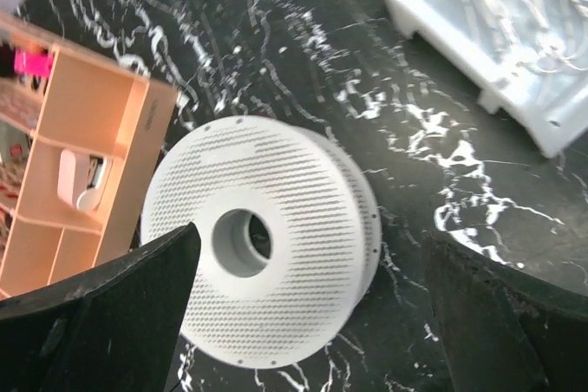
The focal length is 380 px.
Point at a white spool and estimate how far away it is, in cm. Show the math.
Pixel: (251, 166)
Edges: (215, 121), (315, 351)
Span in the image = sqrt((315 - 215)^2 + (351 - 121)^2) = 251 px
Actual span ≈ 19.1 cm
Depth = focal length * actual span / span in the image = 380 * 19.1 / 251 = 28.9 cm
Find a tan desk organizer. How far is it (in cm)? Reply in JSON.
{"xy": [94, 110], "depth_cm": 37.6}
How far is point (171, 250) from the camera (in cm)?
12.0
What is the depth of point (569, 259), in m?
0.276
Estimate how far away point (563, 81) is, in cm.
26.9
